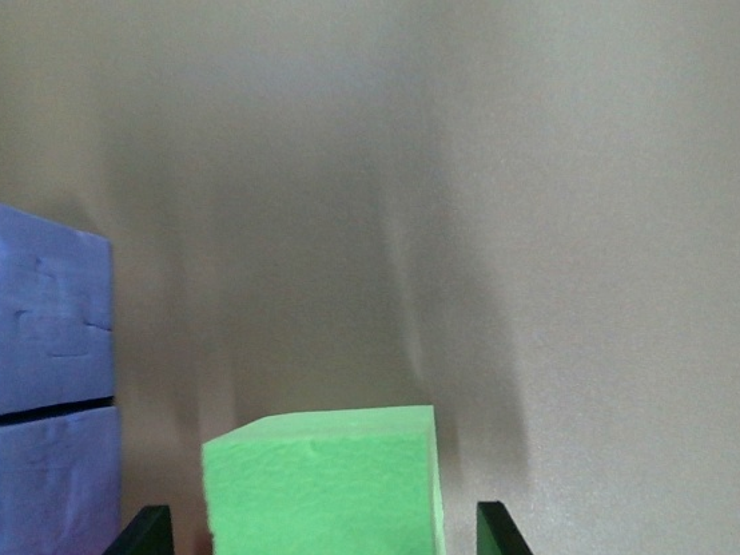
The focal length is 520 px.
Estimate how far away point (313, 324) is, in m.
0.193
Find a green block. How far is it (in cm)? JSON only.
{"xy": [325, 508], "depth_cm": 12.9}
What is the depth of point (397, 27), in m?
0.197
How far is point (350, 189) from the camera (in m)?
0.195
